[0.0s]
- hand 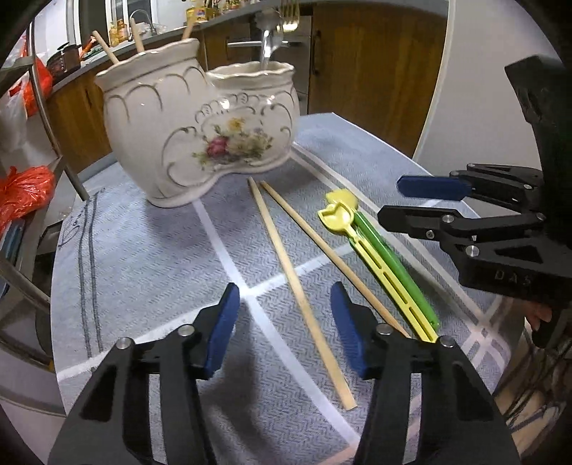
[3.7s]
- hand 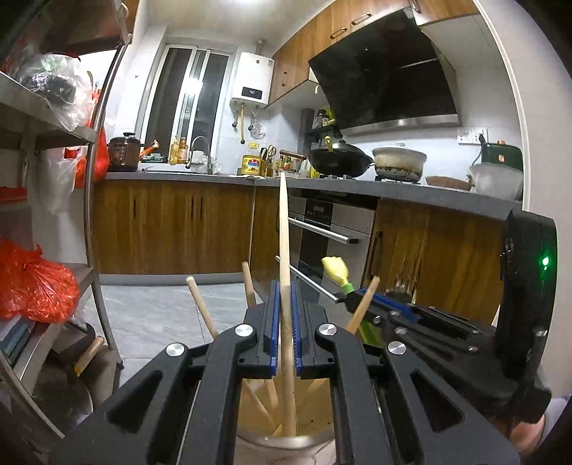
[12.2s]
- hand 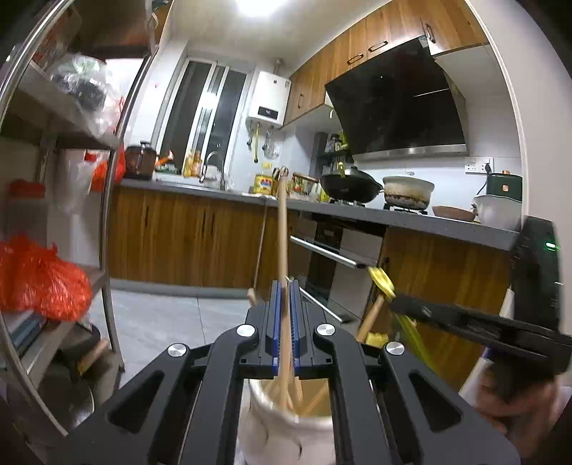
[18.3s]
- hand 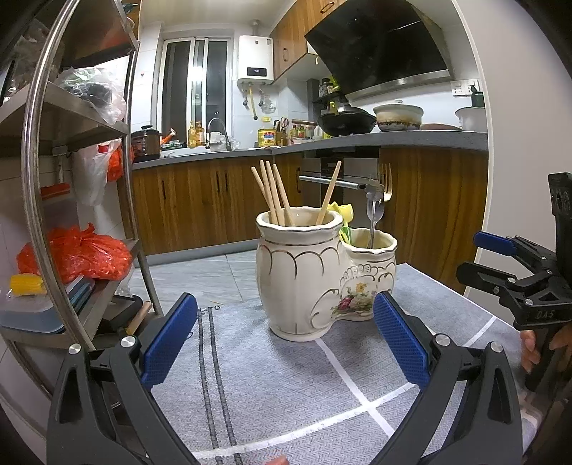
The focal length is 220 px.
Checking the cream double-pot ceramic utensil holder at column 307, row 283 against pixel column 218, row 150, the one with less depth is the cream double-pot ceramic utensil holder at column 307, row 283.
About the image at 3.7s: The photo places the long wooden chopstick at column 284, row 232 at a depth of 157 millimetres.
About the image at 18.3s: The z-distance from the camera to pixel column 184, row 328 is 93 millimetres.
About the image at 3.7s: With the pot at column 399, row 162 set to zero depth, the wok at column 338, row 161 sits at 318 millimetres.
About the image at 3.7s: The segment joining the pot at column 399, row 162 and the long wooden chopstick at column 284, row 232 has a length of 790 millimetres.
